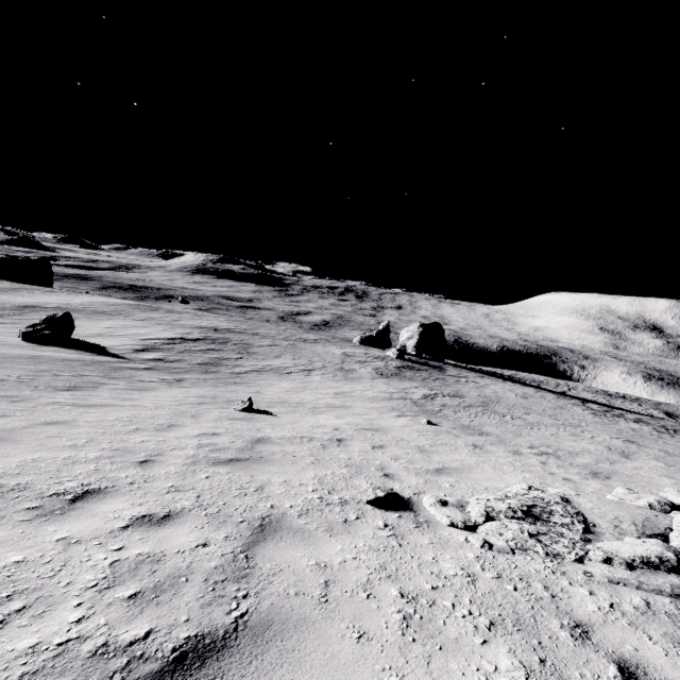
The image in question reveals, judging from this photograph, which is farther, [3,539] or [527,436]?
[527,436]

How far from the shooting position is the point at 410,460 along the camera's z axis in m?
7.69

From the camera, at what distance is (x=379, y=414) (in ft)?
47.6

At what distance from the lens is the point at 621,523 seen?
4.38 metres

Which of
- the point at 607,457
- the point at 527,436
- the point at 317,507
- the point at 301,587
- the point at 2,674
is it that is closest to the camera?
the point at 2,674

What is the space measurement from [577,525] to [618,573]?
944 millimetres

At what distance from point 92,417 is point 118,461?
139 inches

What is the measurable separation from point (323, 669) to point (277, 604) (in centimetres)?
63

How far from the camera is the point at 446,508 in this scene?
15.5ft

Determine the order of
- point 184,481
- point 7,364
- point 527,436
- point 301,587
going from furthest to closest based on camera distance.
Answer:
point 7,364 → point 527,436 → point 184,481 → point 301,587

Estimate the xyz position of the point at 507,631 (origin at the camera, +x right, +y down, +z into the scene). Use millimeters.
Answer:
(1245, 2170, 2529)

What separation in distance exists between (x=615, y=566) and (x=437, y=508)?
1923 mm

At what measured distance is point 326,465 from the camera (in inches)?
259

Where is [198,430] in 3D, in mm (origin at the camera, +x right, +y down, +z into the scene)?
(-3308, 2119, 7930)

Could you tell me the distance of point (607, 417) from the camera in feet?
77.1

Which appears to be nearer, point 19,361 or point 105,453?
point 105,453

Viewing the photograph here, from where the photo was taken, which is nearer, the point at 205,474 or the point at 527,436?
the point at 205,474

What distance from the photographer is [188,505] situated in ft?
13.3

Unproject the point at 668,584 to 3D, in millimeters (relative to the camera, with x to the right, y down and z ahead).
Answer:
(3138, 2337, 3244)

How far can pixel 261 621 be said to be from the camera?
2355 millimetres

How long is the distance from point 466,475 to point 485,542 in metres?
3.17

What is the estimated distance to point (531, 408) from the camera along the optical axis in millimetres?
21844

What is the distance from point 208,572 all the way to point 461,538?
2.84 meters
